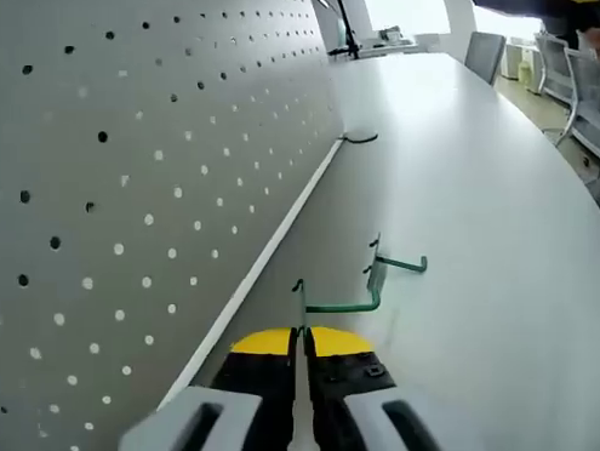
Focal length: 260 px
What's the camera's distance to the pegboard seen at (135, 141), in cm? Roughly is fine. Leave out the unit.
11
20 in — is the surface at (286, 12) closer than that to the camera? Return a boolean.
True
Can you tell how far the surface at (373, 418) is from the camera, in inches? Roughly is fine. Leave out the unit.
2
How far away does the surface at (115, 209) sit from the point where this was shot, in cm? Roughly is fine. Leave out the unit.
10
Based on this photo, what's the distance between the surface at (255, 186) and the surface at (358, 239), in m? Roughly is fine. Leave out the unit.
0.10
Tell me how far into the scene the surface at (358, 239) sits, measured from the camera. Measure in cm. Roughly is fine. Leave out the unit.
22
